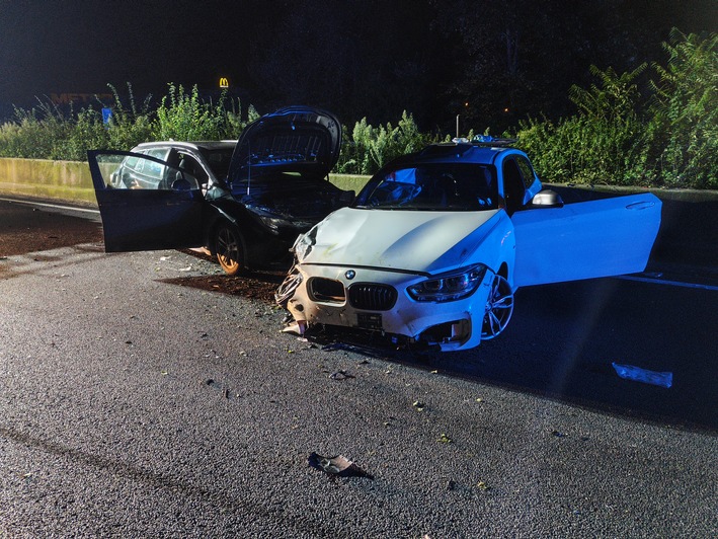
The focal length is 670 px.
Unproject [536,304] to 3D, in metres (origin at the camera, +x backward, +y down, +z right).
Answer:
(-7.01, 0.37, 1.86)

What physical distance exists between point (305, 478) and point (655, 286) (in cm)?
551

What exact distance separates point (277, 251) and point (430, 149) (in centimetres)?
207

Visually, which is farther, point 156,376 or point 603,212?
point 603,212

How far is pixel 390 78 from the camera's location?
96.8ft

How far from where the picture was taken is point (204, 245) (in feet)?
27.0

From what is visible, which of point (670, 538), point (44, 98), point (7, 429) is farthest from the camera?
point (44, 98)

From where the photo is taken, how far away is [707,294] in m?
7.17

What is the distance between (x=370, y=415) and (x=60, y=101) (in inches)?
1807

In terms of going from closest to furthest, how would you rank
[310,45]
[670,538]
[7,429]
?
[670,538]
[7,429]
[310,45]

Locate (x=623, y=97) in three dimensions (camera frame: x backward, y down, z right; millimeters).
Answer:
(-10870, -2793, 4301)

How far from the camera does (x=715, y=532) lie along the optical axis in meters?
3.09

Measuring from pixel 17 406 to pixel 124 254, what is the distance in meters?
5.41

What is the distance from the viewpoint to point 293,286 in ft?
18.8

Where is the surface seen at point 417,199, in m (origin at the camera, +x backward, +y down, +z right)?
(-6.41, -0.68, 0.56)

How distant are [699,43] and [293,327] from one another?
9191 mm

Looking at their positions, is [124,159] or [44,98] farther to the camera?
[44,98]

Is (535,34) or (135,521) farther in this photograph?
(535,34)

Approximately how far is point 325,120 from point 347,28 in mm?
23943

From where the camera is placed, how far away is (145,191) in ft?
25.1

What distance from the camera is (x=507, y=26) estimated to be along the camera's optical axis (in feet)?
72.5

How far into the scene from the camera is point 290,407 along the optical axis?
4449mm

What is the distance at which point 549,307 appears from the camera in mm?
6888
